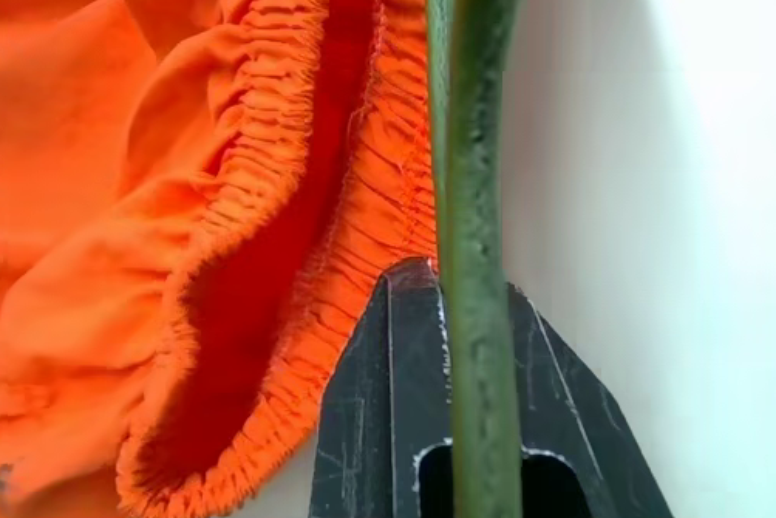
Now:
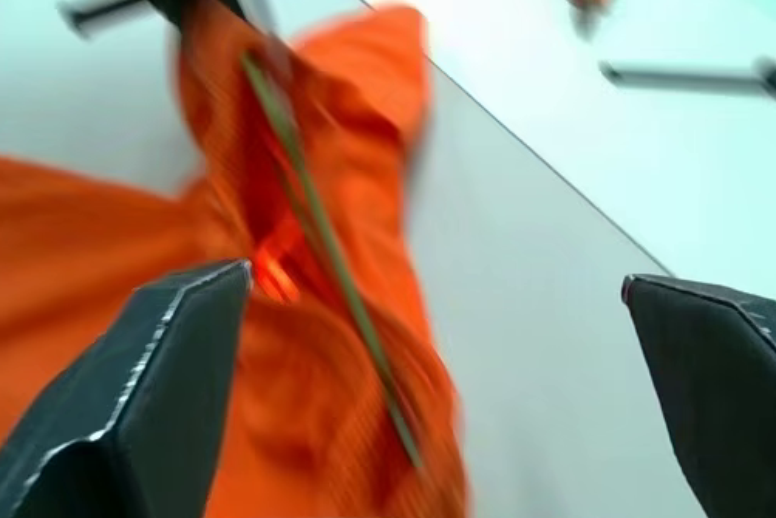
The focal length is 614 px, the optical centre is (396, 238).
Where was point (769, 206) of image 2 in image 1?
out of view
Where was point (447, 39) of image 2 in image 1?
out of view
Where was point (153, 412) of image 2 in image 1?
on the gripper
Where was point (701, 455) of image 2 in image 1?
on the gripper
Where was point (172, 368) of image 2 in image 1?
on the gripper
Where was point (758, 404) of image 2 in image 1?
on the gripper
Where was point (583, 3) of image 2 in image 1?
out of view
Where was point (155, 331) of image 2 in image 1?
on the gripper
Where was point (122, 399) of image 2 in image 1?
on the gripper
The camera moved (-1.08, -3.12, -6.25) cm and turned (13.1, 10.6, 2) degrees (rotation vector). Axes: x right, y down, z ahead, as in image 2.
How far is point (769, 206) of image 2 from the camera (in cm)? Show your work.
Match in image 1: out of view, so can't triangulate
Estimated depth ≈ 40.9 cm
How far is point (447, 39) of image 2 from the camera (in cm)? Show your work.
Match in image 1: out of view, so can't triangulate
Estimated depth ≈ 47.8 cm
